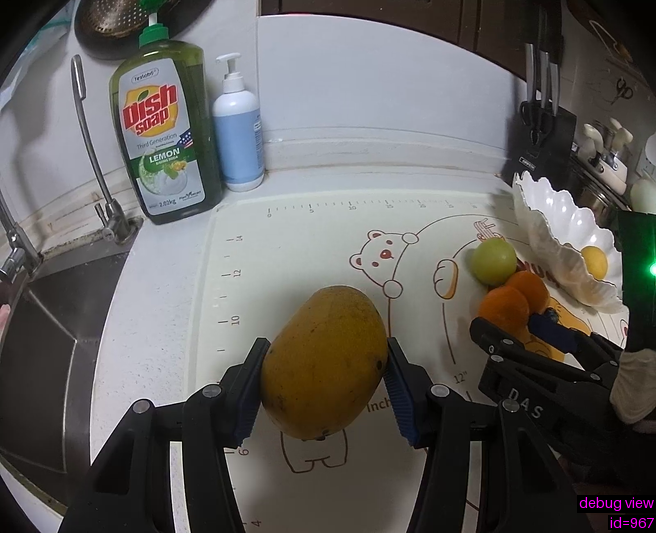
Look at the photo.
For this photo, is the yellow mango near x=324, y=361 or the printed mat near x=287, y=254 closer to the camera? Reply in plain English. Checking the yellow mango near x=324, y=361 against the printed mat near x=287, y=254, the one with less depth is the yellow mango.
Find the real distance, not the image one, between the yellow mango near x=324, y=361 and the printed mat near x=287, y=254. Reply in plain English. Between the yellow mango near x=324, y=361 and the printed mat near x=287, y=254, the distance is 16.2cm.
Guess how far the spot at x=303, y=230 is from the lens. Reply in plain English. The depth at the spot at x=303, y=230 is 26.2cm.
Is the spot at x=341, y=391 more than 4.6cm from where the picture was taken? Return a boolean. True
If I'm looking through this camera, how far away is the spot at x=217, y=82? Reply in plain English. The estimated depth of the spot at x=217, y=82 from the camera is 22.7cm.
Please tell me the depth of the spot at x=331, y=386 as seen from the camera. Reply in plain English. The photo places the spot at x=331, y=386 at a depth of 8.3cm.
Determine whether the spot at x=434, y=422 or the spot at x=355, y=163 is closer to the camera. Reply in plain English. Comparing how far the spot at x=434, y=422 and the spot at x=355, y=163 are from the camera, the nearer is the spot at x=434, y=422.
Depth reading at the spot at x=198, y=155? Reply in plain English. The depth of the spot at x=198, y=155 is 23.1cm.
